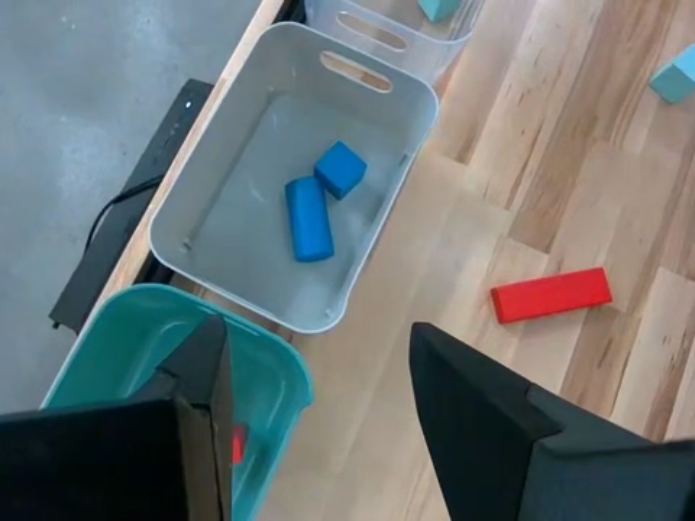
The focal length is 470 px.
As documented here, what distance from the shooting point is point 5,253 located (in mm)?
1178

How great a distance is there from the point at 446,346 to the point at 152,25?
5.051 feet

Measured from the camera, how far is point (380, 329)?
0.371m

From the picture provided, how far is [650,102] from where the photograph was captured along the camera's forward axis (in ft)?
1.423

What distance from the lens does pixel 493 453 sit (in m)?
0.071

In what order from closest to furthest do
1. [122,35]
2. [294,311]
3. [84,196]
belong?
[294,311]
[84,196]
[122,35]

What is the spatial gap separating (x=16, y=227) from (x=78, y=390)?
1.157m

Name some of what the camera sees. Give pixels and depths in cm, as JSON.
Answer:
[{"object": "grey bin", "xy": [270, 87], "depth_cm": 38.7}]

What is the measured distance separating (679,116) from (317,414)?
0.408 m

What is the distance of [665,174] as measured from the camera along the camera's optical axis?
1.381 ft

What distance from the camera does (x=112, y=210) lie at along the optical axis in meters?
0.746

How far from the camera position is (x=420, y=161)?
402 mm

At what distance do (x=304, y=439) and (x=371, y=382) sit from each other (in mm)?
66

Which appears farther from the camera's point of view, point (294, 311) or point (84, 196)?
point (84, 196)

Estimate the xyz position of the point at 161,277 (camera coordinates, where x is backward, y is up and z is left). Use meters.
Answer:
(-0.358, -0.013, 0.146)

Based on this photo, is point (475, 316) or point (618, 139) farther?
point (618, 139)

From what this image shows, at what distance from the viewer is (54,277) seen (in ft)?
3.874

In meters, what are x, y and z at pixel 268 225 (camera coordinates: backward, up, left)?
(-0.377, 0.029, 0.064)
